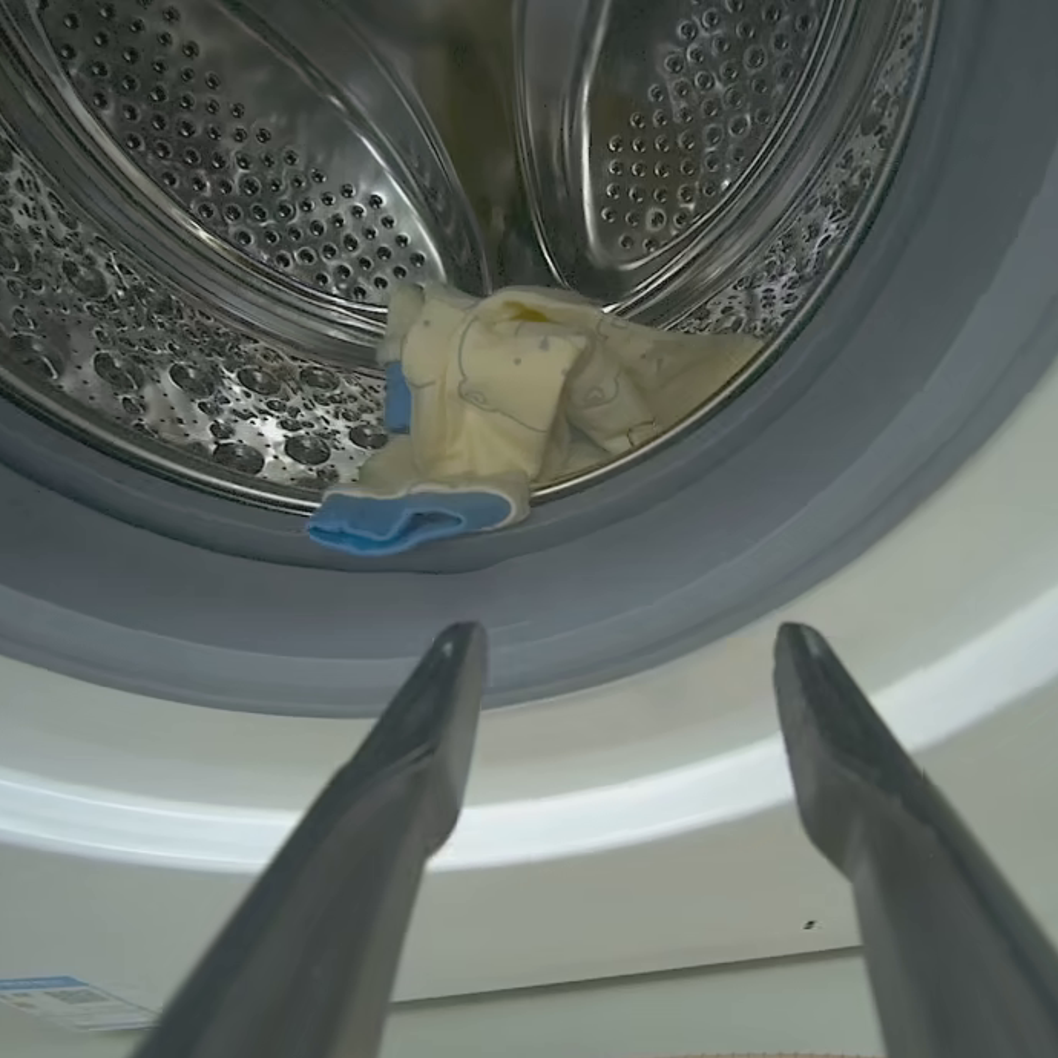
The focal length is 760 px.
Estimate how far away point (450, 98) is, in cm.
43.9
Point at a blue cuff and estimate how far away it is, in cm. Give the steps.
Pixel: (365, 526)
Edges: (308, 522), (506, 522)
Span in pixels = 506 - 308 = 198 px
Physical span ~ 6.6 cm
Depth = focal length * physical span / span in pixels = 760 * 6.6 / 198 = 25.3 cm
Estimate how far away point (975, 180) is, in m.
0.156
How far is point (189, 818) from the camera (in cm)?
26.8
